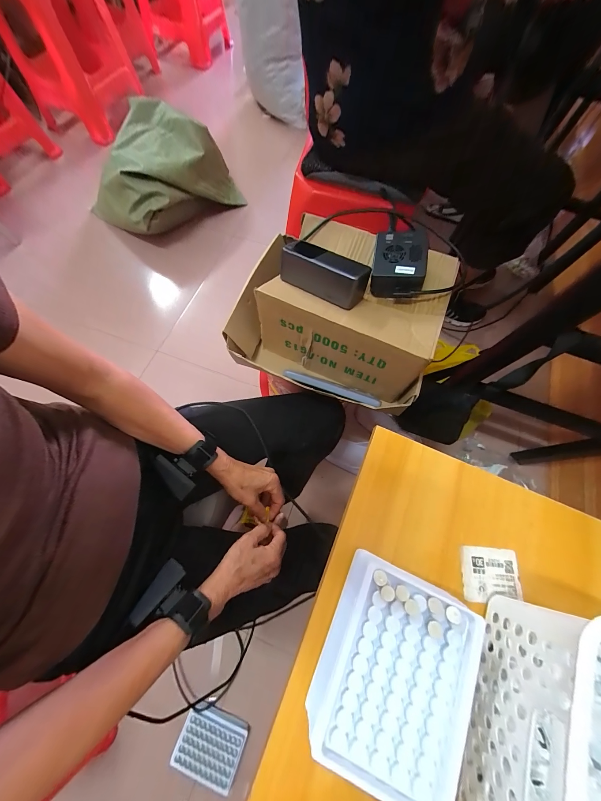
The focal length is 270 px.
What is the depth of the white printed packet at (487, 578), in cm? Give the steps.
Endpoints: (461, 575), (519, 575)
True size ≈ 5.8 cm
Size in pixels = 519 − 461 = 58 px
Depth = focal length × true size ÷ size in pixels = 270 × 5.8 ÷ 58 = 27.0 cm
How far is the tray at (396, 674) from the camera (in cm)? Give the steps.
Endpoints: (413, 575), (372, 796)
True size ≈ 18.6 cm
Size in pixels = √((413 − 372)² + (796 − 575)²) = 225 px
Depth = focal length × true size ÷ size in pixels = 270 × 18.6 ÷ 225 = 22.3 cm
